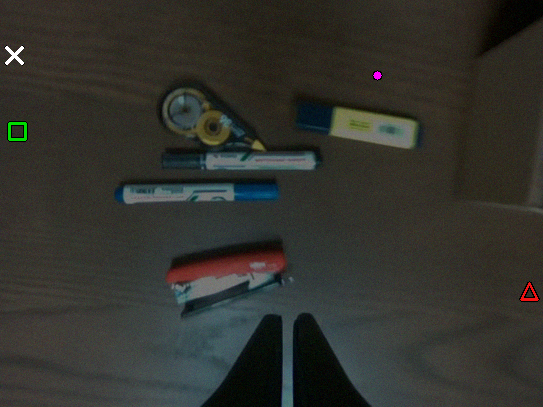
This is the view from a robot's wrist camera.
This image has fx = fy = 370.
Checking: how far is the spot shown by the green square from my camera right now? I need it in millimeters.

322 millimeters.

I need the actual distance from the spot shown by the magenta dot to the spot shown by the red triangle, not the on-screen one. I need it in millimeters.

254 millimeters.

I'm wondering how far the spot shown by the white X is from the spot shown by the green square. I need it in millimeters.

64 millimeters.

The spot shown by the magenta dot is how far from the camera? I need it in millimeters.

330 millimeters.

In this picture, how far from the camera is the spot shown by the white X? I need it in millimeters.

320 millimeters.

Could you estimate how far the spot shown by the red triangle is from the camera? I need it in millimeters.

343 millimeters.

